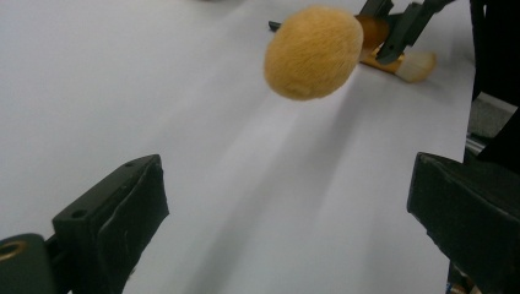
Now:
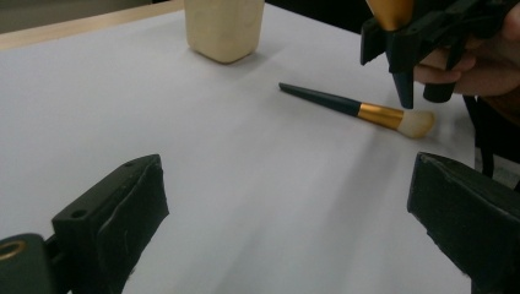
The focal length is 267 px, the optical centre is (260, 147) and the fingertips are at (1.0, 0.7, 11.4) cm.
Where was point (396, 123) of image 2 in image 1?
[395, 66]
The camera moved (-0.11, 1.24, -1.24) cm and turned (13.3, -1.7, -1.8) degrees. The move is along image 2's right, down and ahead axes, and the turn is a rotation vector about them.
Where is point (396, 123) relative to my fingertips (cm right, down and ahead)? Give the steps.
In image 1: (395, 66)
Lens distortion: small
With the camera's turn undone = (395, 66) rotated by (-13.3, 1.7, 1.8) degrees = (401, 134)
Shift in y = 134 - 123 = 11 px
Pixels from centre = 134 - 147 = -13 px
Depth = (focal length * move down - pixels from centre * move ahead) / shift = (267 * 1.24 - (-13) * (-1.24)) / 11 = (331.08 - 16.12) / 11 = 314.96 / 11 = 28.6 cm
Right of the camera = (x - centre x) * depth / focal length = (396 - 260) * 28.6 / 267 = 14.6 cm
Down from the camera = (y - centre y) * depth / focal length = (123 - 147) * 28.6 / 267 = -2.6 cm
From the fingertips = (right, down, depth) - fingertips = (14.6, -2.6, 28.6) - (1.0, 0.7, 11.4) = (13.6, -3.3, 17.2) cm
Would the fingertips close on that exact spot? no
